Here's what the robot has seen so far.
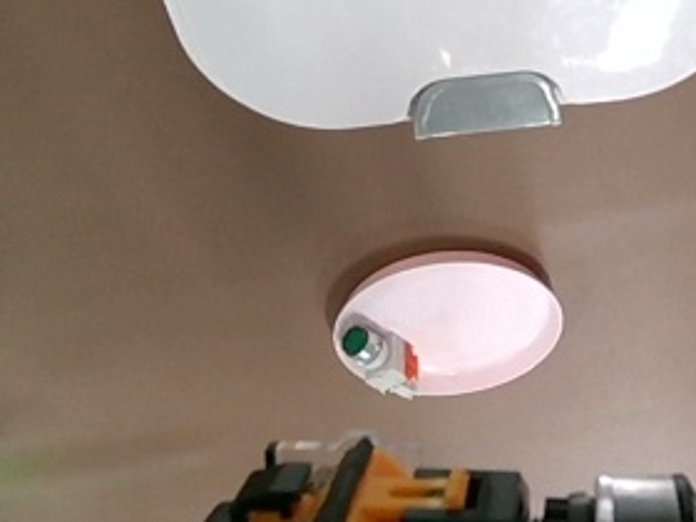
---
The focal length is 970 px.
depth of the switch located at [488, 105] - 40.4 cm
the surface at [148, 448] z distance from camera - 93.3 cm
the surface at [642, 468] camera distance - 100.3 cm
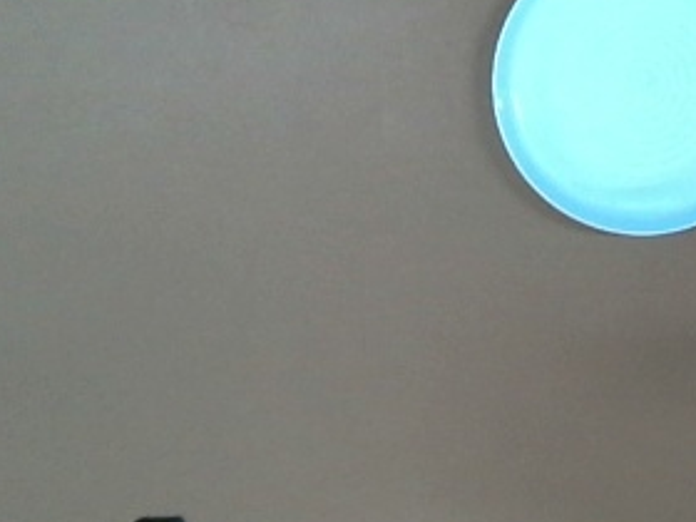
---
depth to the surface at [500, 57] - 57.7 cm
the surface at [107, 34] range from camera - 63.9 cm
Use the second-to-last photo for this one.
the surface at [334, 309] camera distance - 77.3 cm
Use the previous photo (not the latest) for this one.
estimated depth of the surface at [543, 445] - 95.4 cm
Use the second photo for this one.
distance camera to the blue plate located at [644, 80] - 57.1 cm
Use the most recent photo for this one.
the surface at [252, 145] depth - 63.3 cm
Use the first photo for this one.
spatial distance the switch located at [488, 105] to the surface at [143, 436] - 60.3 cm
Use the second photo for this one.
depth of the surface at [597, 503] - 62.7 cm
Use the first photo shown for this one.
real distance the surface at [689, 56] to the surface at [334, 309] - 43.4 cm
